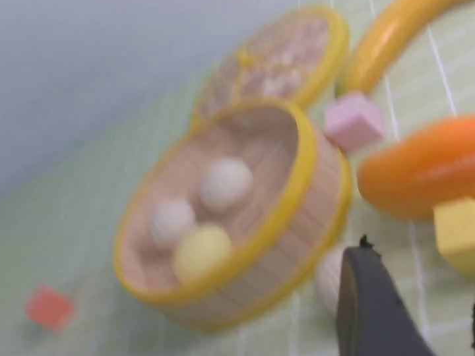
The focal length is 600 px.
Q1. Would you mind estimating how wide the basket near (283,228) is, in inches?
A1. 7.1in

